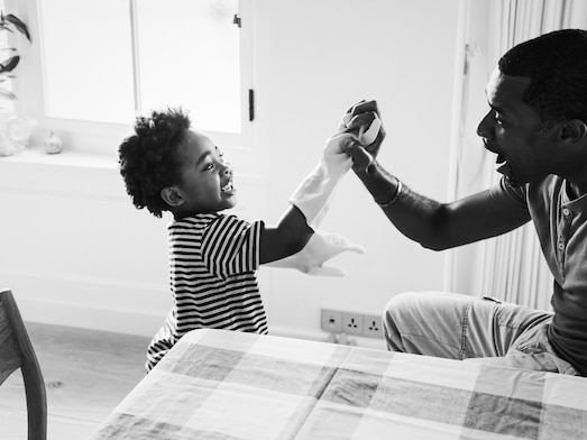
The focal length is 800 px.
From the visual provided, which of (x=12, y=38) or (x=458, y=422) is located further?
(x=12, y=38)

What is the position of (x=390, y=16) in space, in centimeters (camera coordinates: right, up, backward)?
(29, 61, -240)

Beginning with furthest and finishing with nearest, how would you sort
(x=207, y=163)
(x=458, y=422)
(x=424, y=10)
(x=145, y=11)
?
(x=145, y=11)
(x=424, y=10)
(x=207, y=163)
(x=458, y=422)

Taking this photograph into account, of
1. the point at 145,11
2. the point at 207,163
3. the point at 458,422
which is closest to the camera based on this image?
the point at 458,422

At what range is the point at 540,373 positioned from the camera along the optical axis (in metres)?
1.26

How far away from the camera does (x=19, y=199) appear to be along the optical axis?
116 inches

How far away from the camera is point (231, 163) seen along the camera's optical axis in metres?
2.75

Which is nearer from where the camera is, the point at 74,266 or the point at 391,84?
the point at 391,84

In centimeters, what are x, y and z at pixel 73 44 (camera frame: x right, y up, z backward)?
(-80, 64, -292)

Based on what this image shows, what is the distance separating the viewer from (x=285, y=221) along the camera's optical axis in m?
1.66

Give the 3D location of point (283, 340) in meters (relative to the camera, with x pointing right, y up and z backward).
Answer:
(-0.02, -0.21, -1.38)

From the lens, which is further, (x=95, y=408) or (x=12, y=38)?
(x=12, y=38)

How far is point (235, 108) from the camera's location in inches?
109

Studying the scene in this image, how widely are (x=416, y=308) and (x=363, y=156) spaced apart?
366 mm

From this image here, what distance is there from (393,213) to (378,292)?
2.40 feet

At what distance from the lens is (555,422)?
1134 mm

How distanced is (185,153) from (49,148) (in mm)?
1408

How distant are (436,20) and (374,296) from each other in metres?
0.90

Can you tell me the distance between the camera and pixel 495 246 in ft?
8.19

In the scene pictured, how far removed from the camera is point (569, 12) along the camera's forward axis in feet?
7.36

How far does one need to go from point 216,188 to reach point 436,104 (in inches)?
36.9

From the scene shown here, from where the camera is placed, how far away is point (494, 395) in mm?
1205

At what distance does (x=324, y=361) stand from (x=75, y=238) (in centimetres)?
185
